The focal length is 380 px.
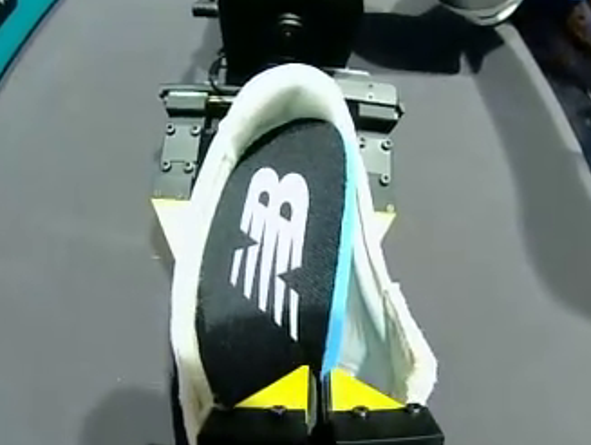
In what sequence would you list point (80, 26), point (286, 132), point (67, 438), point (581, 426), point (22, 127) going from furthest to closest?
1. point (80, 26)
2. point (22, 127)
3. point (581, 426)
4. point (67, 438)
5. point (286, 132)

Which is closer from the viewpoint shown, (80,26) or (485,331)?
(485,331)

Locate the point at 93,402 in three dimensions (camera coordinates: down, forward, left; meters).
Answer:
(0.096, 0.171, 0.113)

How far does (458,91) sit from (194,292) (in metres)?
0.323

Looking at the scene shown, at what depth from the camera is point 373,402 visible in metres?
0.091

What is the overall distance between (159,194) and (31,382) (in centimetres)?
13.5

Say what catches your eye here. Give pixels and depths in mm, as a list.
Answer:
- dark insole (277, 252): 126 mm

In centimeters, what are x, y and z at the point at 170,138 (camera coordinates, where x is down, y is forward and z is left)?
(-4.4, 19.3, 6.7)

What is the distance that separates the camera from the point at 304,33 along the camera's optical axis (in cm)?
16.0

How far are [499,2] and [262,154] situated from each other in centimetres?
28.2

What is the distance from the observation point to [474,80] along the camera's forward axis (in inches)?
13.95

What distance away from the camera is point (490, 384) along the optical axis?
208 millimetres

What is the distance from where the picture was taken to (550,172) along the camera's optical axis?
0.313 meters

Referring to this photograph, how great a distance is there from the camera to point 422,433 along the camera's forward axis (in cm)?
7.5

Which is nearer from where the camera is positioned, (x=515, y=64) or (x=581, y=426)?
(x=581, y=426)

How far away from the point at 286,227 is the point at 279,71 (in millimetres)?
52

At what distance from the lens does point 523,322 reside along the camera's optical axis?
23.3 cm

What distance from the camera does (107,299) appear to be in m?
0.199
